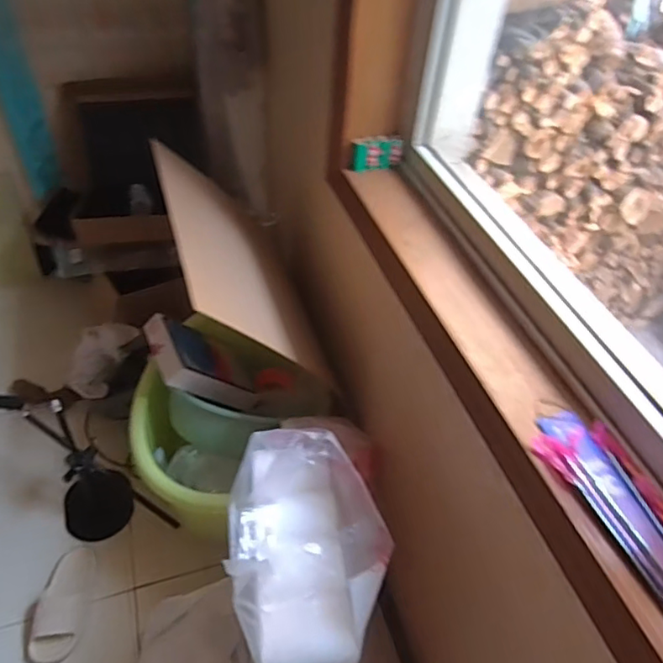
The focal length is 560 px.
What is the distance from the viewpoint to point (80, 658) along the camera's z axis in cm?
126.1

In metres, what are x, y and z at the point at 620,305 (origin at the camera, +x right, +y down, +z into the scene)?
(1.324, -0.120, 2.521)

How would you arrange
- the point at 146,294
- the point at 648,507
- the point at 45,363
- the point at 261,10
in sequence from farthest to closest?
the point at 45,363, the point at 146,294, the point at 261,10, the point at 648,507

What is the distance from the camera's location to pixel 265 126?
5.409 ft

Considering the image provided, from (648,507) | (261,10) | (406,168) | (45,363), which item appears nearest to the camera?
(648,507)

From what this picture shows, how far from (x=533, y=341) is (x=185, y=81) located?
1474 mm

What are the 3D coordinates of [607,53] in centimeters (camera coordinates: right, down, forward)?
(82.7, -83.4, 163.4)

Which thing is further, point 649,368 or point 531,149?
point 531,149

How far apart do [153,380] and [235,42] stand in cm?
93.9

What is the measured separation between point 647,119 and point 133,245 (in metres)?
1.765

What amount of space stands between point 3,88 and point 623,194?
2.119 meters

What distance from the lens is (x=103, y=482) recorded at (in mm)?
1444

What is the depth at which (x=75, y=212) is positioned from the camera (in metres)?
1.796

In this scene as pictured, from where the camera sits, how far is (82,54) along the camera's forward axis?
5.469ft

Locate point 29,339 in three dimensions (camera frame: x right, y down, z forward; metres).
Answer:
(-1.058, 0.026, 1.992)

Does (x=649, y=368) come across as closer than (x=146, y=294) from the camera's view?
Yes

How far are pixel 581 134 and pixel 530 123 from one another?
0.833ft

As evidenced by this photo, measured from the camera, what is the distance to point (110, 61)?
1689mm

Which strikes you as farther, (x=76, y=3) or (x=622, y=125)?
(x=622, y=125)

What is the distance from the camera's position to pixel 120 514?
145.1 cm

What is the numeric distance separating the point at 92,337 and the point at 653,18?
2.077 meters

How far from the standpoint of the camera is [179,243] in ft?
3.304

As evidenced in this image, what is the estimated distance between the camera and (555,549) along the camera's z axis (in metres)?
0.619
